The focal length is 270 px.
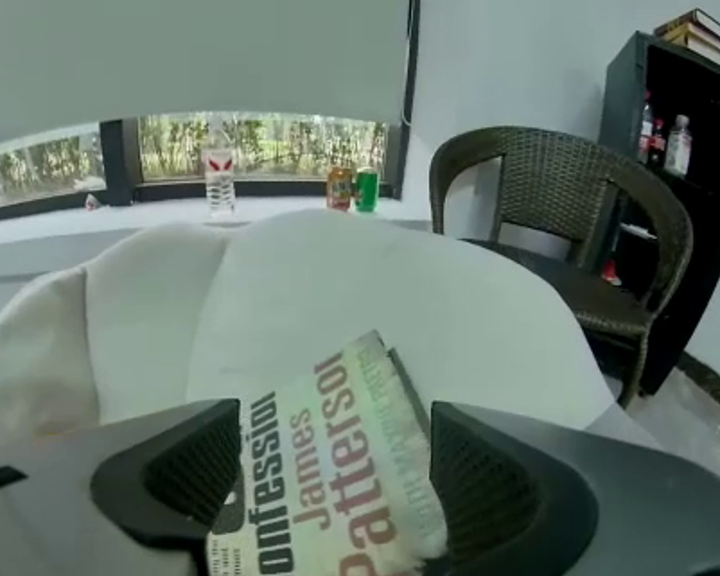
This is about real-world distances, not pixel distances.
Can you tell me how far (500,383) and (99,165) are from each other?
1.10 m

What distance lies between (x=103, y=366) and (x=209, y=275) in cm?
21.3

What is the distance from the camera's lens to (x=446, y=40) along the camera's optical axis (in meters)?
0.57

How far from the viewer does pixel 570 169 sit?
560 mm

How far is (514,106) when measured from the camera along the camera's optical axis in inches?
25.31

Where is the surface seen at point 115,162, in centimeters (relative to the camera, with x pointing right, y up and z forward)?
(-68.9, 35.2, 54.0)

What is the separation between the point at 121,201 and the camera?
0.60 m

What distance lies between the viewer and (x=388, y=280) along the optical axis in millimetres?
277

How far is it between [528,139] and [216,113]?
0.85 meters

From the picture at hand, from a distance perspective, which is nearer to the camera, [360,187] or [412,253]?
[412,253]

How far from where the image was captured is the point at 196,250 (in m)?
0.35

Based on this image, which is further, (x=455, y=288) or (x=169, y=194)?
(x=169, y=194)

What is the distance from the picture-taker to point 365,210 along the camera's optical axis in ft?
2.34

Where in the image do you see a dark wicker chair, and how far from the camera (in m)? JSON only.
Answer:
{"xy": [568, 212], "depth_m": 0.583}

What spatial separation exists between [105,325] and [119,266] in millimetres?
93

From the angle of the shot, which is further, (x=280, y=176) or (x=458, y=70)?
(x=280, y=176)

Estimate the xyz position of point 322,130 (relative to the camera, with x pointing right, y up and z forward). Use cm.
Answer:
(-12.6, 55.8, 85.5)

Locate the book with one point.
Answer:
(334, 506)

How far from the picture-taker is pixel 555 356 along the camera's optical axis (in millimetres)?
180
